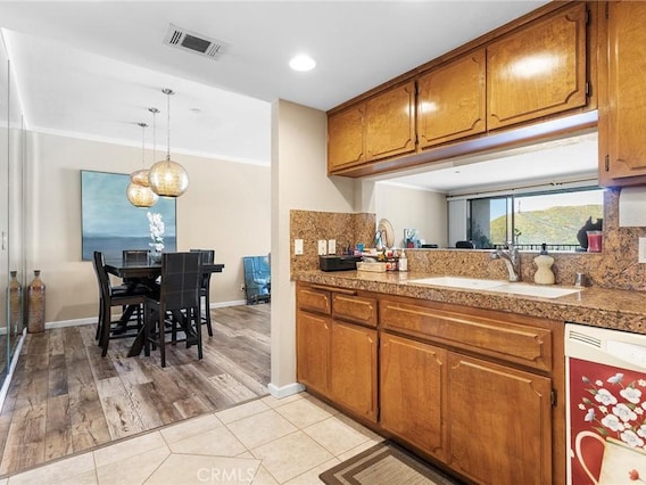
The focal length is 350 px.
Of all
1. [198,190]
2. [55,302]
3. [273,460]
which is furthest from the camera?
[198,190]

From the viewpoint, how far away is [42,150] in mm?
4588

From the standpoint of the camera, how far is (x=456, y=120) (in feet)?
6.70

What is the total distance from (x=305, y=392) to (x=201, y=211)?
3.94 metres

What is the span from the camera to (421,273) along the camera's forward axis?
2.59 meters

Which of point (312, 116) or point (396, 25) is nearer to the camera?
point (396, 25)

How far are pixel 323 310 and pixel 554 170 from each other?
169cm

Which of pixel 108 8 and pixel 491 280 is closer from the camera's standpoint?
pixel 108 8

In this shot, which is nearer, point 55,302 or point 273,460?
point 273,460

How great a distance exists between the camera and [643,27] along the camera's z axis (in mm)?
1384

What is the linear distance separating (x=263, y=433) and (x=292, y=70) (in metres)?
2.33

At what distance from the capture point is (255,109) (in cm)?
390

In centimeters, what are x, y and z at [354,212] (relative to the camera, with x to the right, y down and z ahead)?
(29, -27, 317)

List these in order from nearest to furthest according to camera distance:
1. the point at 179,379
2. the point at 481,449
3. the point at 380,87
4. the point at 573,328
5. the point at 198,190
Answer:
the point at 573,328 → the point at 481,449 → the point at 380,87 → the point at 179,379 → the point at 198,190

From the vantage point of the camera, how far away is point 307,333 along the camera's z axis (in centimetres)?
266

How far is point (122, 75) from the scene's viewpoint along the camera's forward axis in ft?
10.3

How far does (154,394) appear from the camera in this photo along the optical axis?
8.94ft

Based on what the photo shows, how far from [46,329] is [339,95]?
477 centimetres

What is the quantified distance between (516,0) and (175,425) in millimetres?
3044

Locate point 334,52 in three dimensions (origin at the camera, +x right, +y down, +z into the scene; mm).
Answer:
(73, -1141, 2103)

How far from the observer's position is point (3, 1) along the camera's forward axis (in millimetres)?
1667

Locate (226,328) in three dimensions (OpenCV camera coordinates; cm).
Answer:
(-128, 115, 467)

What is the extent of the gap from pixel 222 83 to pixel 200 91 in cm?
109
